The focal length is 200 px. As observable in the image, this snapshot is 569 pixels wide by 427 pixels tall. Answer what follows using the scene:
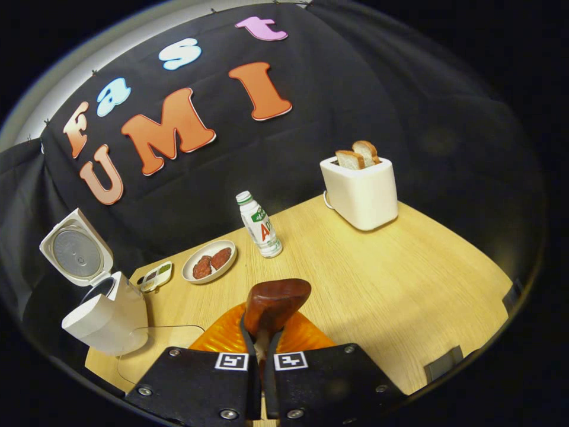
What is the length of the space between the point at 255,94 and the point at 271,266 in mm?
679

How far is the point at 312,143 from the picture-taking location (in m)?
0.704

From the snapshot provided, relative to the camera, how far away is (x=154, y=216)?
739 millimetres

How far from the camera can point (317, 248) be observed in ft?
1.452

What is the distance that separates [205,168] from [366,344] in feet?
2.576

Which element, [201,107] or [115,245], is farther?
[115,245]

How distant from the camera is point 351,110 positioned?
0.650 metres

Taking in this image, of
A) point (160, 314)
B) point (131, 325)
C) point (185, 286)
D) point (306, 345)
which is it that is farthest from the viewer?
point (185, 286)

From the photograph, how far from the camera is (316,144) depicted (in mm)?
706

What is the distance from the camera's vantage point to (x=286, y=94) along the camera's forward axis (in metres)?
0.602

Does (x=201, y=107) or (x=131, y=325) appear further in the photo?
(x=201, y=107)

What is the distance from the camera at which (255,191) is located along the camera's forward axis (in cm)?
76.8

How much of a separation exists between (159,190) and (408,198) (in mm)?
1183

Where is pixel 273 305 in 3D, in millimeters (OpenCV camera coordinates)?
(-4, 50, 83)

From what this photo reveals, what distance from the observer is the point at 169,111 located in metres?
0.556

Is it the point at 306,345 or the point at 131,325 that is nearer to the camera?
the point at 306,345

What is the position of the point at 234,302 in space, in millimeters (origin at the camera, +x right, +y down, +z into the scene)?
(-105, 223, 369)

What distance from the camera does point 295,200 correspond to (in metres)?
0.806

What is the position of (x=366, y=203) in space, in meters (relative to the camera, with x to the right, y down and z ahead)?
(0.174, -0.025, 0.375)

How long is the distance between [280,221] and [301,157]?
0.303 meters

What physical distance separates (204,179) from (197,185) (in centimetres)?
4.7

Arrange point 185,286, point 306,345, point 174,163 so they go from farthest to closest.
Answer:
point 174,163
point 185,286
point 306,345

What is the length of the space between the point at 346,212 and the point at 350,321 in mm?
297
